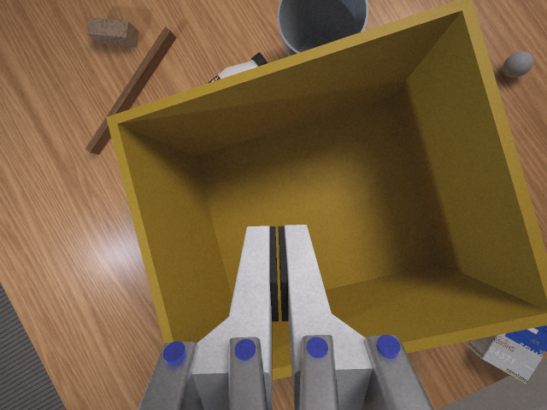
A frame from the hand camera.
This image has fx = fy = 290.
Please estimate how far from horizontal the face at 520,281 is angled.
~90 deg

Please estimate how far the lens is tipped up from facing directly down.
~7 deg

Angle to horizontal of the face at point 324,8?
~80 deg

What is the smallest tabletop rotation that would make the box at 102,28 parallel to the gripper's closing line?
~11 deg

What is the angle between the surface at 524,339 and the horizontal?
~0 deg

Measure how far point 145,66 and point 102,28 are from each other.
~0.084 m

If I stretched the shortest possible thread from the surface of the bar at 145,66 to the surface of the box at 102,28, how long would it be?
~0.035 m

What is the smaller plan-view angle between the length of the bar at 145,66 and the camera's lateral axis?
~54 deg

